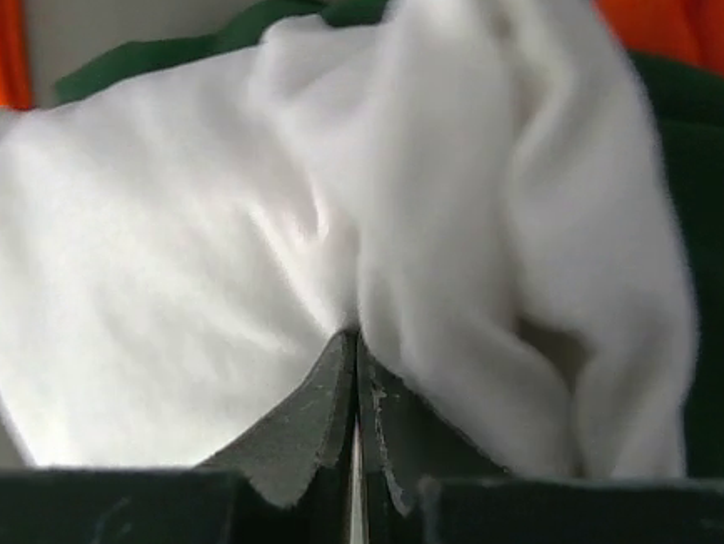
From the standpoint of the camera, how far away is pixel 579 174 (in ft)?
0.359

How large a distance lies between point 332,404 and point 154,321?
0.071 meters

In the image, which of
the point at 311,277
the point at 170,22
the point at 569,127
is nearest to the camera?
the point at 569,127

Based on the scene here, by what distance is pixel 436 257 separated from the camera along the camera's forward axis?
0.383 feet

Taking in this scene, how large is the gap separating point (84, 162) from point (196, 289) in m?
0.042

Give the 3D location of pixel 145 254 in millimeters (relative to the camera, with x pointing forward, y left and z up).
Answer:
(151, 50, 4)

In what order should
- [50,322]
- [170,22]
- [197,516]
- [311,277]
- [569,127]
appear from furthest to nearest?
[170,22], [50,322], [311,277], [569,127], [197,516]

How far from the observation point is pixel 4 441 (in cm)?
43.9

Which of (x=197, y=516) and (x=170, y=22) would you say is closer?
(x=197, y=516)

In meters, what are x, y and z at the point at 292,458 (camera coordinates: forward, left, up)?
(0.080, 0.008, -0.023)

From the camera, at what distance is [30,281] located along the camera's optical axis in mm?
169

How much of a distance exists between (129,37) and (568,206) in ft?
0.762

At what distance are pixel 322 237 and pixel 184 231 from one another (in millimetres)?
34

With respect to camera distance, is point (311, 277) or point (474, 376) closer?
point (474, 376)

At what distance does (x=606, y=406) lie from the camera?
113 millimetres

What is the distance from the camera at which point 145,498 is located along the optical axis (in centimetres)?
3.4

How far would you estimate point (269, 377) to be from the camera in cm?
14.5

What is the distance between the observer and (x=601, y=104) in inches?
4.30

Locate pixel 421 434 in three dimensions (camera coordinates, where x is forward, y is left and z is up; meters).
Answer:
(0.089, -0.008, -0.022)

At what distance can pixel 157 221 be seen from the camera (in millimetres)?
148

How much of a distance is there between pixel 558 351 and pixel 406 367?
0.027 meters

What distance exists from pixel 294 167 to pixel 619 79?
0.216 feet

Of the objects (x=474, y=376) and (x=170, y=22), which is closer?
(x=474, y=376)
